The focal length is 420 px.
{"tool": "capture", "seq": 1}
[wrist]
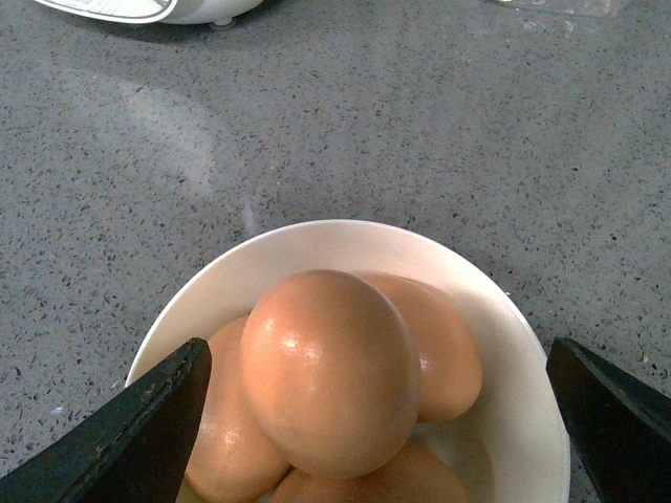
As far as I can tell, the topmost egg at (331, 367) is 0.08 meters from the camera.
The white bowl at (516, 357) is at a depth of 0.12 meters.
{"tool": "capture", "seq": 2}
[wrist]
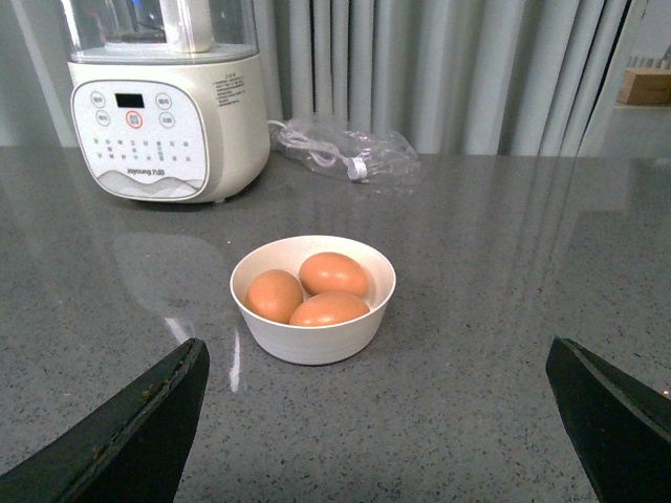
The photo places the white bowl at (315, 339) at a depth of 0.26 meters.
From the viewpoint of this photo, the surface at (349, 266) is 0.33 meters away.
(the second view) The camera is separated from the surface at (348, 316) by 0.28 meters.
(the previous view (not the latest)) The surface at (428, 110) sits 0.24 meters from the camera.
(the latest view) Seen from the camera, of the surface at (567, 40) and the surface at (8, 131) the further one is the surface at (8, 131).
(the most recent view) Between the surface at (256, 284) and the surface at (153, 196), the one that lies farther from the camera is the surface at (153, 196).
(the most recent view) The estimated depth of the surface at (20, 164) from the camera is 0.69 meters.
